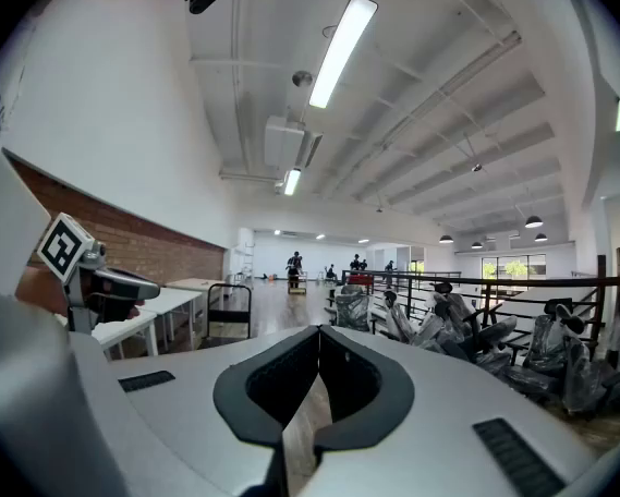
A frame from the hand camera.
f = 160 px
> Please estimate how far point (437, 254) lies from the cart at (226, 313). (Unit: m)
~6.31 m
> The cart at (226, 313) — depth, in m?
~1.73 m
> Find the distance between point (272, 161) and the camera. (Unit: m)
~2.52 m
